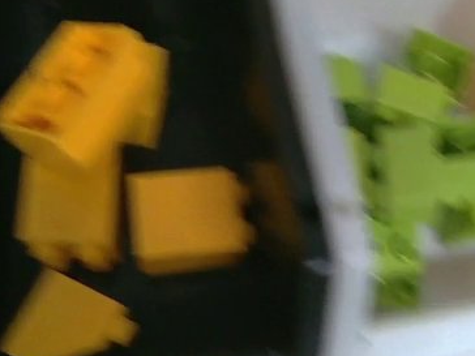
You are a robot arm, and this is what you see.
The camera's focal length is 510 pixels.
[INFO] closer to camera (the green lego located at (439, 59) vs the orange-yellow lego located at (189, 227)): orange-yellow lego
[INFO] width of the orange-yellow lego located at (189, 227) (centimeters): 4.2
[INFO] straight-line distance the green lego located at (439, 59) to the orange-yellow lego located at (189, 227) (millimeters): 143
